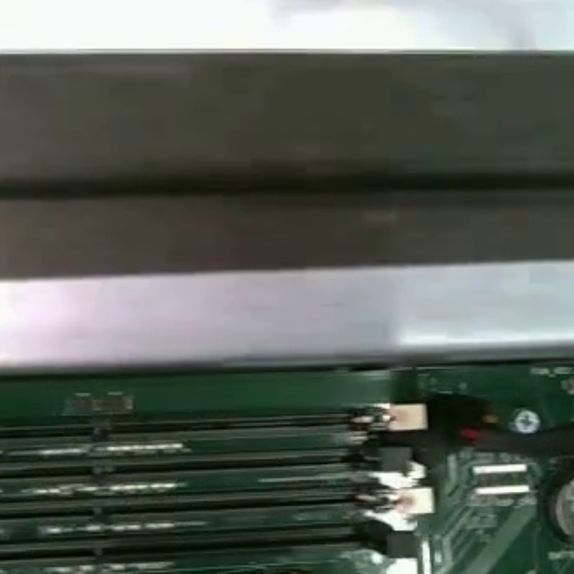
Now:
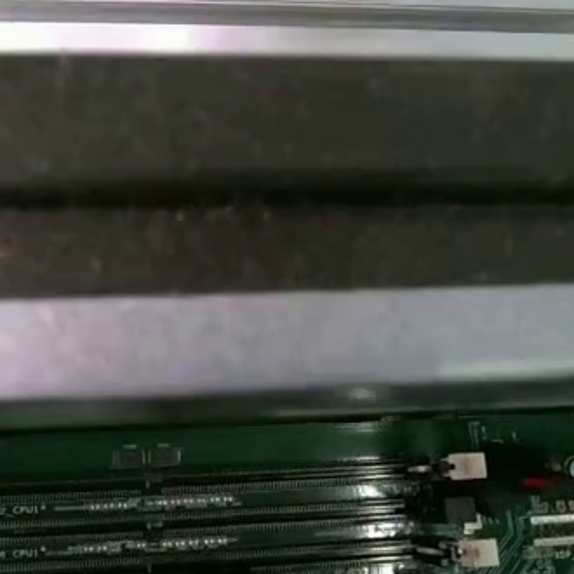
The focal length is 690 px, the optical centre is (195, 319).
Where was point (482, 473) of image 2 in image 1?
[422, 425]
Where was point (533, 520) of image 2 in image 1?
[476, 470]
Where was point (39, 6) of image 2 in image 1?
out of view
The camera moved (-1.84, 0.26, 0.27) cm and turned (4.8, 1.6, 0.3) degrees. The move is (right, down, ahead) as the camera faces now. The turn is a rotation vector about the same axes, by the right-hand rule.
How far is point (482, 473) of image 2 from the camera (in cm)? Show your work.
In image 1: (422, 425)
Lens distortion: small
With the camera's turn undone = (422, 425) rotated by (-4.8, -1.6, -0.3) degrees = (405, 483)
Disparity in x = 405 − 482 = -77 px
Pixels from centre = 405 − 195 = 210 px
Depth = (focal length × move right − pixels from centre × move ahead) ÷ disparity = (690 × (-1.84) − 210 × 0.27) ÷ (-77) = (-1269.6 − 56.7) ÷ (-77) = -1326.3 ÷ (-77) = 17.2 cm
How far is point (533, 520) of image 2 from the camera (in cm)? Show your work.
In image 1: (476, 470)
Lens distortion: small
With the camera's turn undone = (476, 470) rotated by (-4.8, -1.6, -0.3) degrees = (461, 528)
Disparity in x = 461 − 533 = -72 px
Pixels from centre = 461 − 195 = 266 px
Depth = (focal length × move right − pixels from centre × move ahead) ÷ disparity = (690 × (-1.84) − 266 × 0.27) ÷ (-72) = (-1269.6 − 71.82) ÷ (-72) = -1341.42 ÷ (-72) = 18.6 cm
